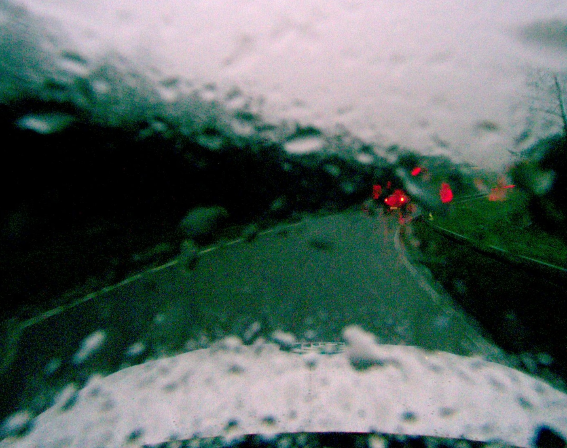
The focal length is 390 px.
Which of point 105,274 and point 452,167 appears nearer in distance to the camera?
point 105,274

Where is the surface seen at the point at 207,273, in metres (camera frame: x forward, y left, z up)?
(7.40, 1.39, -0.88)

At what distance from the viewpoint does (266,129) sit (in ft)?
103

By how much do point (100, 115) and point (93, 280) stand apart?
15.3 metres

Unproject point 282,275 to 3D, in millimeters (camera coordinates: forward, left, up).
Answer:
(7277, 8, -913)

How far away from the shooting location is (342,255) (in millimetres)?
9674

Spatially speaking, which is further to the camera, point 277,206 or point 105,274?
point 277,206

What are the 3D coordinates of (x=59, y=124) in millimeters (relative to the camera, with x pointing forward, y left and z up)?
(19079, 10677, 4726)

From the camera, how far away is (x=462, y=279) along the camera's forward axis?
6488 mm

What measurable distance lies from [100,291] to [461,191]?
9556mm

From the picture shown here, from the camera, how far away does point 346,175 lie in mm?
49856

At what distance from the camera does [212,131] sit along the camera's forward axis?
28429mm

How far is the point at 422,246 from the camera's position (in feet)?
34.9

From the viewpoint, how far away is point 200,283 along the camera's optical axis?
21.6 ft

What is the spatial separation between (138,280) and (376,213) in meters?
23.0

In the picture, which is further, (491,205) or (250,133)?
(491,205)

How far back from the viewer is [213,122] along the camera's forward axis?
25396mm

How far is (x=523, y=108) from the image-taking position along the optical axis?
2256 cm

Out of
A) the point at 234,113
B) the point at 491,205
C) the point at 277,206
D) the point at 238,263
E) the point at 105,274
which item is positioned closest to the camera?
the point at 105,274

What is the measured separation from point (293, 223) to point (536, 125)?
16.1m

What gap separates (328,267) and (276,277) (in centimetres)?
123

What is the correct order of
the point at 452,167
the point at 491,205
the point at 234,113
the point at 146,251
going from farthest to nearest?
the point at 491,205
the point at 234,113
the point at 452,167
the point at 146,251

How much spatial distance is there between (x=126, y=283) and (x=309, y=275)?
3144 mm
